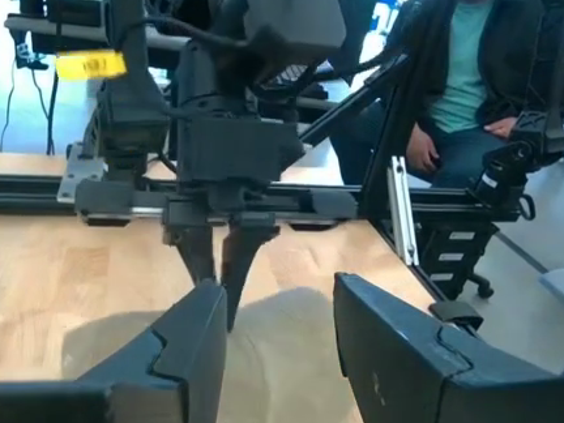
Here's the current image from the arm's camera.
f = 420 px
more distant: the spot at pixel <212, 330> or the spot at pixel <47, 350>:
The spot at pixel <47, 350>
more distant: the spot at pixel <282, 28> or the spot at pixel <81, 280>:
The spot at pixel <81, 280>
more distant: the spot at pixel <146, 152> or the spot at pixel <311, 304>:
The spot at pixel <146, 152>
